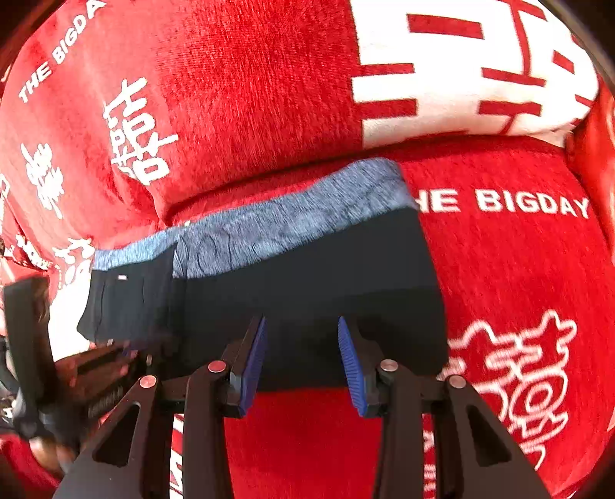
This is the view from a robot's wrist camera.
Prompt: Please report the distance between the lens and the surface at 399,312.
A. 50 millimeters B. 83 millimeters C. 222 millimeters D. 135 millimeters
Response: D

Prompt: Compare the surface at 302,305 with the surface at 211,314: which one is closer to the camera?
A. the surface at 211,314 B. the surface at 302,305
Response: B

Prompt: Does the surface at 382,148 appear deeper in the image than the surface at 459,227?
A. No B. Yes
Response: B

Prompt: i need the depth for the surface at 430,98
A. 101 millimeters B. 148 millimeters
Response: B

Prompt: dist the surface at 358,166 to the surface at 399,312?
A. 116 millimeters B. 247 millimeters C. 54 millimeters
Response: A

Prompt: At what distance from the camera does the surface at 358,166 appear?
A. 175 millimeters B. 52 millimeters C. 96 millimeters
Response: A

